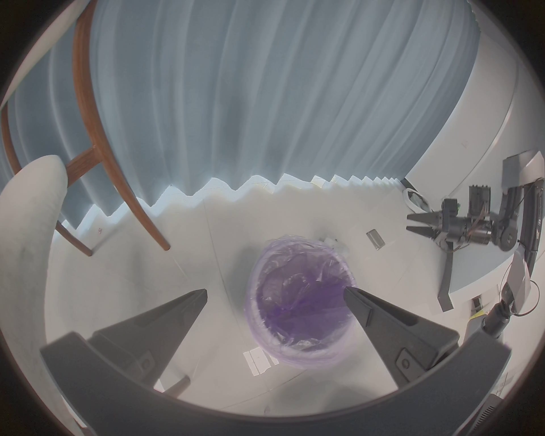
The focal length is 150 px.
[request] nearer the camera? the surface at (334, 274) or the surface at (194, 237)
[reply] Of the surface at (334, 274) and the surface at (194, 237), the one in front from the camera's view is the surface at (334, 274).
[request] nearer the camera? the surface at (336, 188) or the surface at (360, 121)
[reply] Of the surface at (336, 188) and the surface at (360, 121), the one in front from the camera's view is the surface at (360, 121).
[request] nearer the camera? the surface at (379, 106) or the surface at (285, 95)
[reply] Of the surface at (379, 106) and the surface at (285, 95), the one in front from the camera's view is the surface at (285, 95).
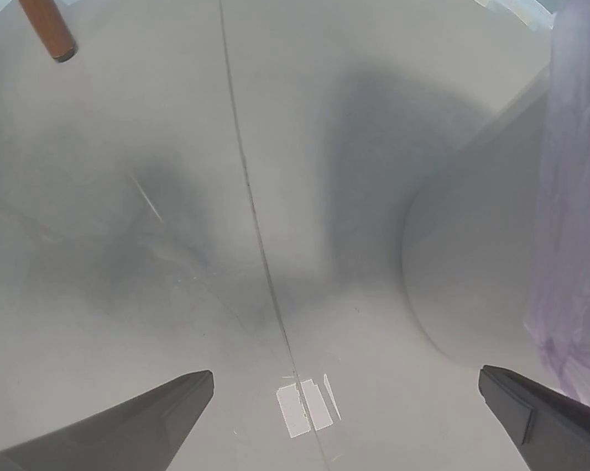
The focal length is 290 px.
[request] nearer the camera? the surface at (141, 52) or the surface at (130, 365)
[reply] Of the surface at (141, 52) and the surface at (130, 365), the one in front from the camera's view is the surface at (130, 365).
